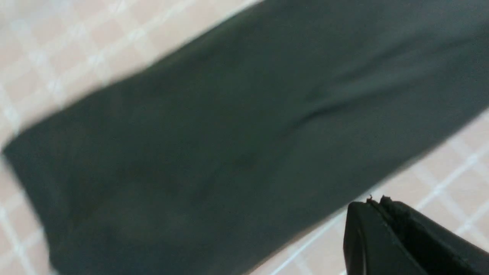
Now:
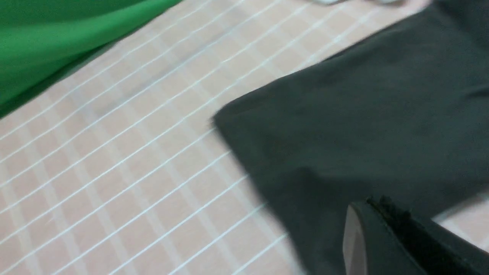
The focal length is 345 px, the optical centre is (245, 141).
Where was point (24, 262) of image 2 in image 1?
out of view
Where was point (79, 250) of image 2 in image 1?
out of view
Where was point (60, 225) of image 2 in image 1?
out of view
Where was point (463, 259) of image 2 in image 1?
on the gripper
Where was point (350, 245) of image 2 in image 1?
on the gripper
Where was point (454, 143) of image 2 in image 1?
[375, 120]
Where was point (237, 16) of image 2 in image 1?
out of view
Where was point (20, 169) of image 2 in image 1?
out of view
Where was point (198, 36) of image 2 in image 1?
out of view
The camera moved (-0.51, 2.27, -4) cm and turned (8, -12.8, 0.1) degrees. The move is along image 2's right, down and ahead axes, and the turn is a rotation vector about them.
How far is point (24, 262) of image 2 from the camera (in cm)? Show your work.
In image 1: out of view, so can't triangulate
Estimated depth ≈ 40.2 cm
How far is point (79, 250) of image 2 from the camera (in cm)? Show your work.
In image 1: out of view, so can't triangulate
Estimated depth ≈ 39.2 cm
